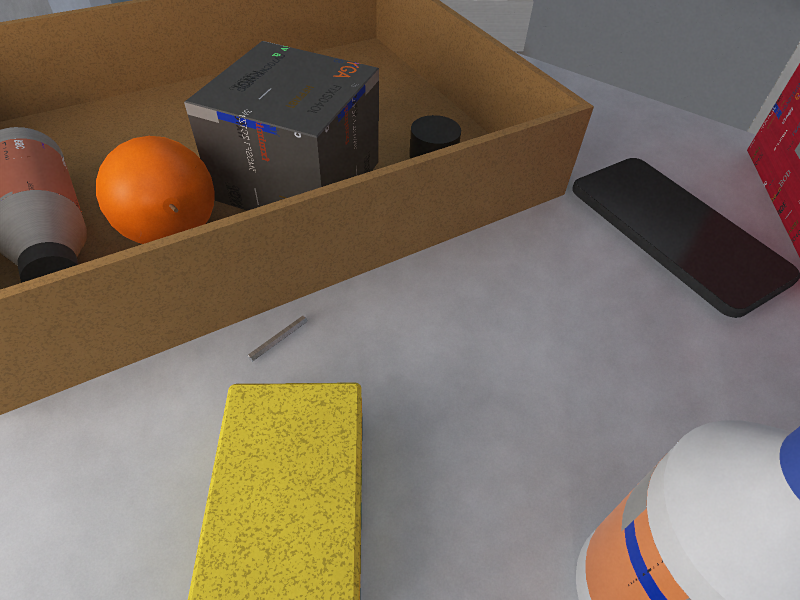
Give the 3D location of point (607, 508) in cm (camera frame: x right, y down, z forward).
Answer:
(10.2, 10.2, 26.9)

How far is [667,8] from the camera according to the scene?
2.63 meters

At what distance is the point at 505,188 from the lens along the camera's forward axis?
0.38 m

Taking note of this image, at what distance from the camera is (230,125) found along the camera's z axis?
34.2cm

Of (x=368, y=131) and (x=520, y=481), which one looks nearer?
(x=520, y=481)

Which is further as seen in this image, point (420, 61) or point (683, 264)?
point (420, 61)

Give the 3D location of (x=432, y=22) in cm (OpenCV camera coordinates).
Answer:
(2.9, -24.6, 48.5)

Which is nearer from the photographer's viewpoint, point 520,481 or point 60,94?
point 520,481

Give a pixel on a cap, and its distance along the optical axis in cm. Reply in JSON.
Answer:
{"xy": [433, 134], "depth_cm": 42.5}

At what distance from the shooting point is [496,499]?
0.886 feet

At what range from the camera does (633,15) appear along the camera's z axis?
8.419 feet

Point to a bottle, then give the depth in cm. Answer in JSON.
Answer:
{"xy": [37, 205], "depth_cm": 32.2}

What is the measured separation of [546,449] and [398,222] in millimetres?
161

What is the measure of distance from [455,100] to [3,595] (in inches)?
18.17

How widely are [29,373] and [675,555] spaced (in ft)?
0.98

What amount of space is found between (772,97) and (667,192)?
1523 mm

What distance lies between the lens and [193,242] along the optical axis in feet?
0.91

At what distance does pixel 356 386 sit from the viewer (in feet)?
0.88

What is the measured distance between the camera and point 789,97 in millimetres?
423
